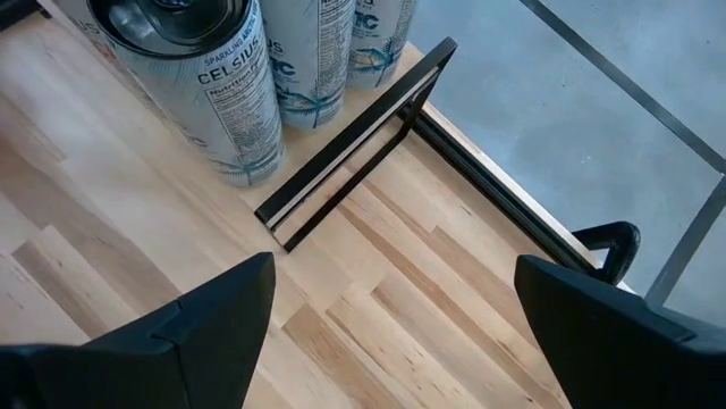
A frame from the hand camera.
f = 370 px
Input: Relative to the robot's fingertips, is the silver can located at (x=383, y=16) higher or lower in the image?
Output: The silver can located at (x=383, y=16) is higher in the image.
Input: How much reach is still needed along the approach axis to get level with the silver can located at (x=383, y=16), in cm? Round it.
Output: Estimated 15cm.
